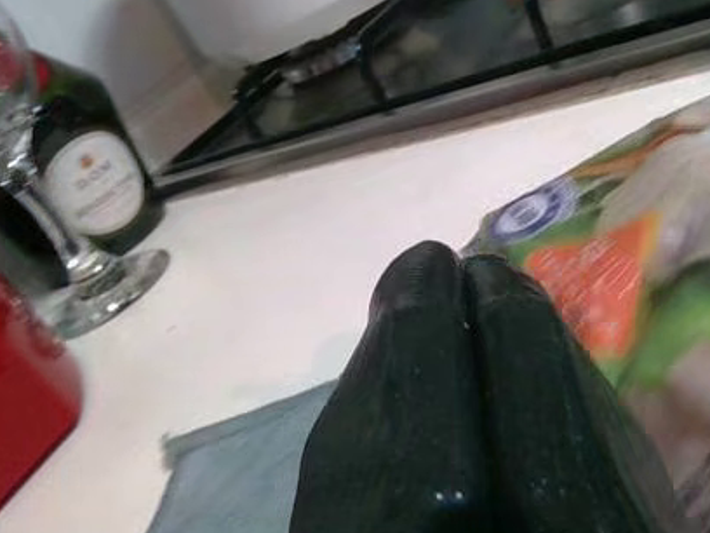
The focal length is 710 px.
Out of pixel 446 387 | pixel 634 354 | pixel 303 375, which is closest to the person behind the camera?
pixel 446 387

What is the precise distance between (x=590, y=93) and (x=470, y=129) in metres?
0.059

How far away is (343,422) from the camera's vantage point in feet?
0.227

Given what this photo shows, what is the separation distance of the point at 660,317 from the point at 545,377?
0.190 feet

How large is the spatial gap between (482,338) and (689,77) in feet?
0.757

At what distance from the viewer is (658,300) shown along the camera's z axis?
119mm

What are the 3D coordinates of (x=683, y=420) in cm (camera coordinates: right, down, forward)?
(4.6, 2.2, 9.8)

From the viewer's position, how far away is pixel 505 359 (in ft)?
0.235

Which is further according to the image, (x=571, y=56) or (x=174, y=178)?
(x=174, y=178)

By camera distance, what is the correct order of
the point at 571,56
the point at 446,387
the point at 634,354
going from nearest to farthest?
1. the point at 446,387
2. the point at 634,354
3. the point at 571,56

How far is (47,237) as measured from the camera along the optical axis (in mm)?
377

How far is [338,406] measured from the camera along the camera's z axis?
0.072 metres

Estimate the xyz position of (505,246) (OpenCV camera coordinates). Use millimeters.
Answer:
(34, -5, 159)

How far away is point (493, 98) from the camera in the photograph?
0.315 metres

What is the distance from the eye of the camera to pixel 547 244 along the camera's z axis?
15.0 centimetres

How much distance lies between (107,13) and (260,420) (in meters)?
0.444

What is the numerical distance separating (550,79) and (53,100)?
0.266 metres

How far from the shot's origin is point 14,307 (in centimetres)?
27.6

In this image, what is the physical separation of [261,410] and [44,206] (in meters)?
0.202

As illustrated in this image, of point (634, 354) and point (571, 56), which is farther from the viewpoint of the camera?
point (571, 56)

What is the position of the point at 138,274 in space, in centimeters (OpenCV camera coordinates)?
(-11.1, 0.4, 37.0)

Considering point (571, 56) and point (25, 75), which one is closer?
point (571, 56)

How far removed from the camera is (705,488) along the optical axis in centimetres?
8.9
